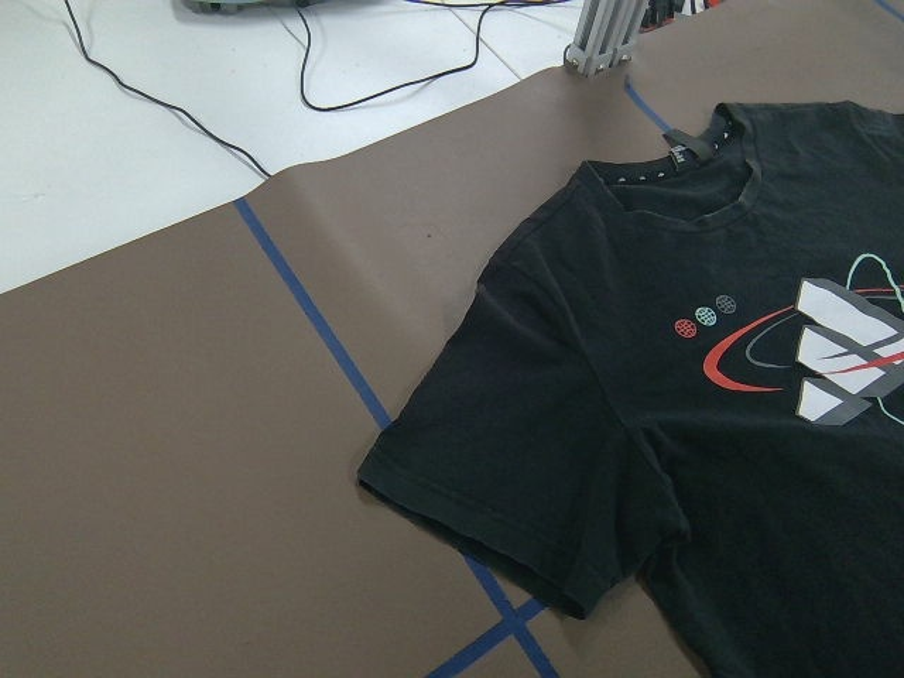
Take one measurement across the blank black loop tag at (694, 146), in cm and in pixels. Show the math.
Actual size ≈ 5.0 cm
Endpoints: (668, 131), (712, 157)
Apparent size = √((712 − 668)² + (157 − 131)²) = 51 px
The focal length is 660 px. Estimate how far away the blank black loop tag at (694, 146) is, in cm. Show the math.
Distance from the camera = focal length × actual size / apparent size = 660 × 5.0 / 51 = 64.7 cm
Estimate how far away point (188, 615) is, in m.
0.402
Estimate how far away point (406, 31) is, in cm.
85.9
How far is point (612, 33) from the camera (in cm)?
64.0
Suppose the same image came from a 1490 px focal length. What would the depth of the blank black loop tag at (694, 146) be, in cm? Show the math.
Distance from the camera = focal length × actual size / apparent size = 1490 × 5.0 / 51 = 146.1 cm
